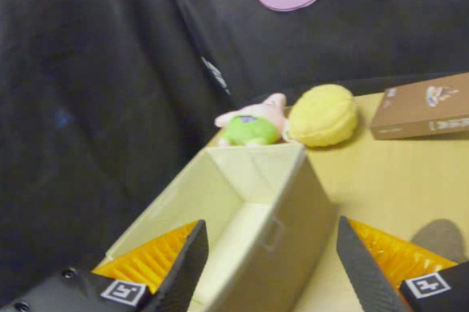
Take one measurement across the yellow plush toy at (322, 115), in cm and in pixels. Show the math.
Physical span ~ 15.2 cm
Endpoints: (289, 115), (357, 115)
Apparent span = 357 - 289 = 68 px
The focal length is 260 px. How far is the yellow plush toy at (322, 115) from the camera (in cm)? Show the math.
Distance = focal length * physical span / apparent span = 260 * 15.2 / 68 = 58.1 cm
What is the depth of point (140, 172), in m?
0.82
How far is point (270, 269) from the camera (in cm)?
24.1
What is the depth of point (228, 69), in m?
1.09
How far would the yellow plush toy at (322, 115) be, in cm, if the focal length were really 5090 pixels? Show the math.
Distance = focal length * physical span / apparent span = 5090 * 15.2 / 68 = 1137.8 cm
